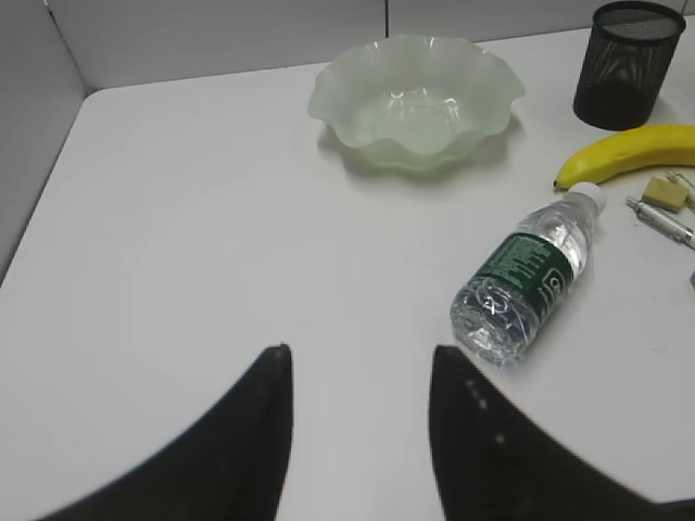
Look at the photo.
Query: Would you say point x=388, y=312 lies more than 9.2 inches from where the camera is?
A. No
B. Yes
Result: B
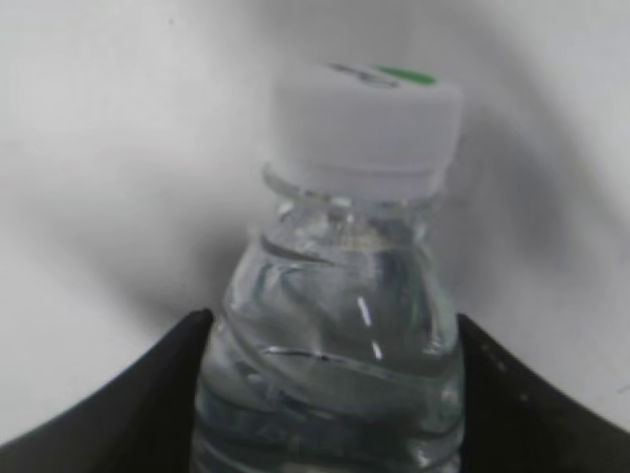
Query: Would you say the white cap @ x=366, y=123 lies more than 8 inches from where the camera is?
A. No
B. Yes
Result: A
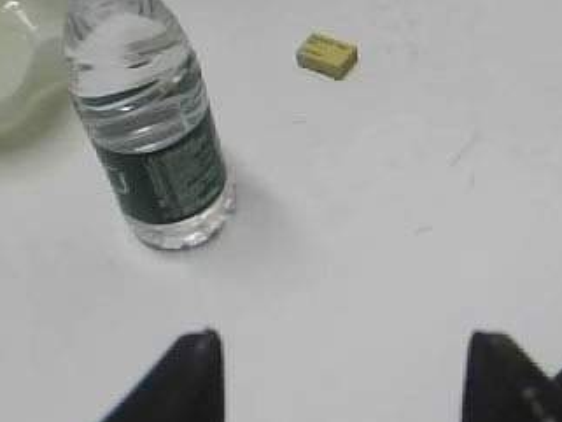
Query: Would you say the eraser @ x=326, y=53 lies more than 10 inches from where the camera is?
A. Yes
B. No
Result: A
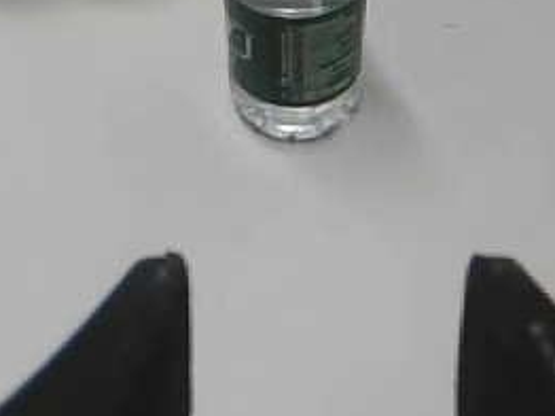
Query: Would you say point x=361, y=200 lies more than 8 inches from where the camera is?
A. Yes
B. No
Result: A
